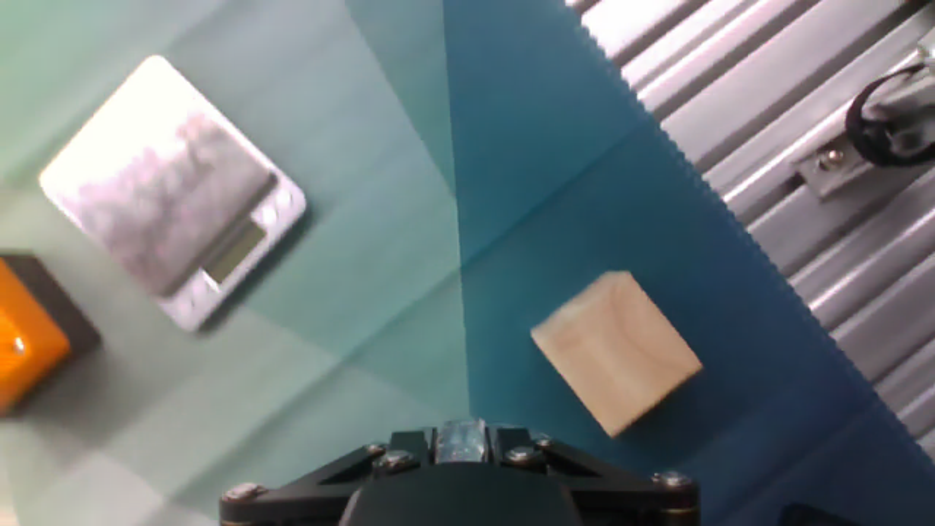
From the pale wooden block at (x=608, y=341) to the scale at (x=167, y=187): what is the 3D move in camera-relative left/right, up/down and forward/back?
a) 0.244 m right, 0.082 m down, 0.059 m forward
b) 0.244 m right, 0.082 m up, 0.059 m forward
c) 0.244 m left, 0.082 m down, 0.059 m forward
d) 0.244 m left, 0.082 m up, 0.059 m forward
d

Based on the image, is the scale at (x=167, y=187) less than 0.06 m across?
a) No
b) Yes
a

